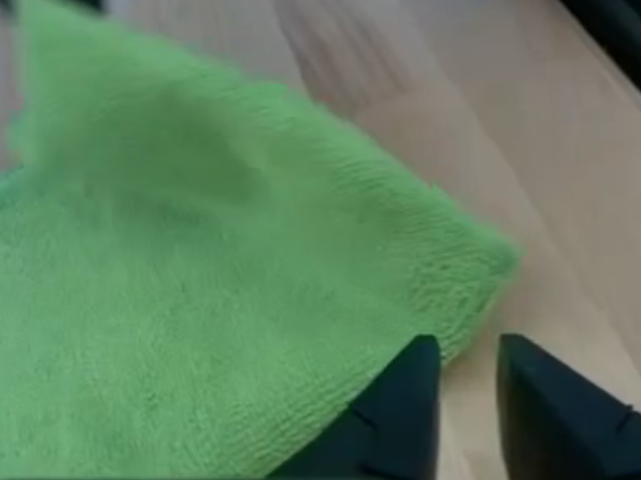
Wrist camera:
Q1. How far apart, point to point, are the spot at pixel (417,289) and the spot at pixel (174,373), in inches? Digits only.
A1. 2.9

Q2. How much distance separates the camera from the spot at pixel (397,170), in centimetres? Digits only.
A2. 16.3

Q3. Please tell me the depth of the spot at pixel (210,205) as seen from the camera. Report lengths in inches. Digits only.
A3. 7.7

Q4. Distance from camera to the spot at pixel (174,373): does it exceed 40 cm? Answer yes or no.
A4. No.

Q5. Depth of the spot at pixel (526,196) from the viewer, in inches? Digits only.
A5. 6.7

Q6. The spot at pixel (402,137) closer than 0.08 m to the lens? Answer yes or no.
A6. No.

